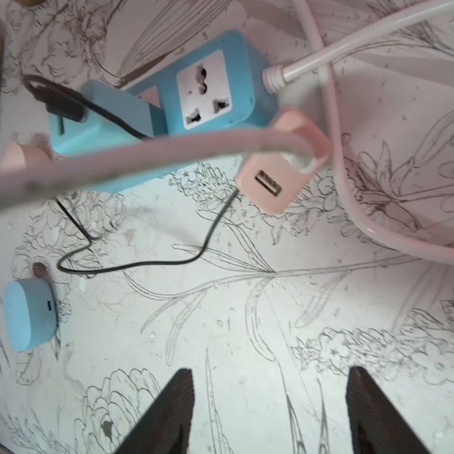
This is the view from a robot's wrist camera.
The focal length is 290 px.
(1) To switch this shot from landscape to portrait, suppose you rotate it a quarter turn to the right, clockwise. Would the blue power strip then sit above or below the blue adapter? Format: JSON
Solution: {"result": "below"}
(2) Rotate this image 180 degrees: would the blue power strip then appear higher than the pink charger? Format: JSON
Solution: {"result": "no"}
(3) Would a leftward sideways sweep of the gripper, in the camera's view, be the direction that could clip the blue adapter? Format: JSON
Solution: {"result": "yes"}
